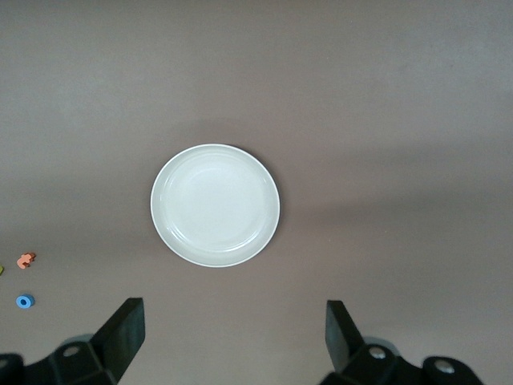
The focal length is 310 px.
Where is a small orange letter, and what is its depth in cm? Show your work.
Location: (26, 258)
Edge pixels: (19, 267), (31, 252)
Span in pixels = √((31 - 19)² + (267 - 252)²) = 19 px
Physical span ≈ 3.4 cm
Depth = focal length · physical span / span in pixels = 310 · 3.4 / 19 = 55.5 cm
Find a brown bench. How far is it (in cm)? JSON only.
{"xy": [401, 121], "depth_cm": 46.5}
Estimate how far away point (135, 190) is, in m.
0.50
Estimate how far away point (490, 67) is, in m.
0.45
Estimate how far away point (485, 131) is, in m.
0.47
